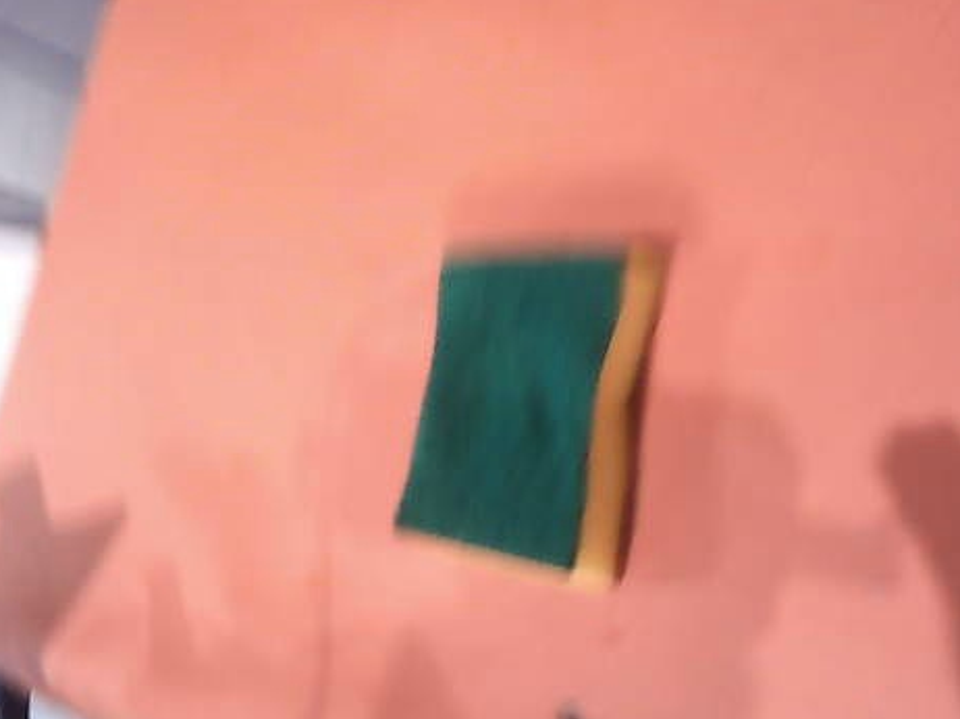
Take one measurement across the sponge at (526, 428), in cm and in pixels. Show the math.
Real size ≈ 10.2 cm
Opposite edges: (508, 560), (552, 248)
Size in the image = sqrt((552 - 508)^2 + (560 - 248)^2) = 315 px
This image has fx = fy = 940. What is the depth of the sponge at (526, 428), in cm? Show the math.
Depth = focal length * real size / size in the image = 940 * 10.2 / 315 = 30.4 cm
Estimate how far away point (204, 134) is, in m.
0.52
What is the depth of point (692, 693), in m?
0.27
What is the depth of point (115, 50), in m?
0.61
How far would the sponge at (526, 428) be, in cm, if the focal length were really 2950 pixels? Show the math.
Depth = focal length * real size / size in the image = 2950 * 10.2 / 315 = 95.5 cm
